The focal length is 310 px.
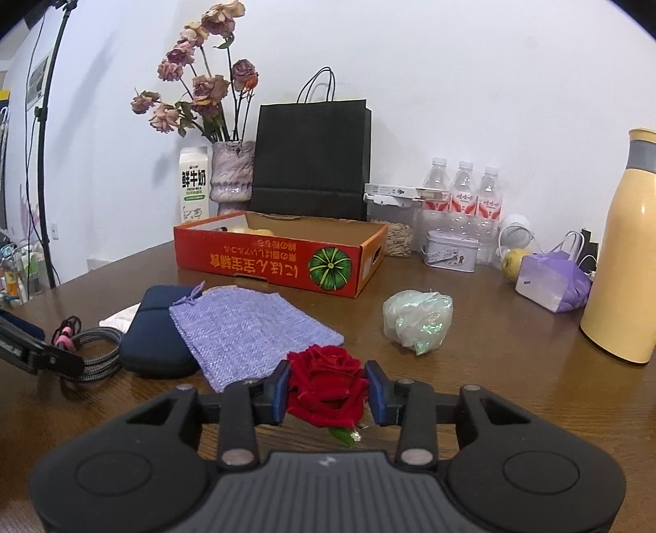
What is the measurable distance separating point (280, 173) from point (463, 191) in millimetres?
412

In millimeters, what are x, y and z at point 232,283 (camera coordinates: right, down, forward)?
(-142, -19, 433)

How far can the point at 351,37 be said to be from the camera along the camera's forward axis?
0.55m

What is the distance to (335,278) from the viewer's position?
0.40 metres

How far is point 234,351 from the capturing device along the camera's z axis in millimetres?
213

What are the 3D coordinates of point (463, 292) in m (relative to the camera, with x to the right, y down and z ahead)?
(0.213, -0.005, 0.450)

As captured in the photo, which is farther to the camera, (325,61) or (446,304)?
(325,61)

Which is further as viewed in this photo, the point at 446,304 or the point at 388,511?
the point at 446,304

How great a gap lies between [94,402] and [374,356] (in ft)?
0.83

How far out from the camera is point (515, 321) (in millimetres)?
361

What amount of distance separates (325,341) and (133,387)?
177 millimetres

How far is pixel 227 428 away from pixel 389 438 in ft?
0.45

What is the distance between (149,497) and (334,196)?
24.21 inches

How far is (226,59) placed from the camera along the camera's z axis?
0.64 m

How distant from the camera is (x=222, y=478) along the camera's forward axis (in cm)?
4.8

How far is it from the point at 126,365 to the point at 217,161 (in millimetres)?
575

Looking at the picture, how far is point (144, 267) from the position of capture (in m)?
0.49

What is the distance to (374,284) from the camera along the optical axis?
1.499 feet

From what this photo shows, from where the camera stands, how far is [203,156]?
0.63 meters

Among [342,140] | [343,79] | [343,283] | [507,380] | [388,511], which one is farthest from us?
[343,79]

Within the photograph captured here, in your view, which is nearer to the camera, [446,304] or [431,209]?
[446,304]

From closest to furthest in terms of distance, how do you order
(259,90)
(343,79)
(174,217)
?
1. (343,79)
2. (259,90)
3. (174,217)

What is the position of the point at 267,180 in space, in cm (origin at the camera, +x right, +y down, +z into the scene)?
(-13.7, -25.7, 63.6)
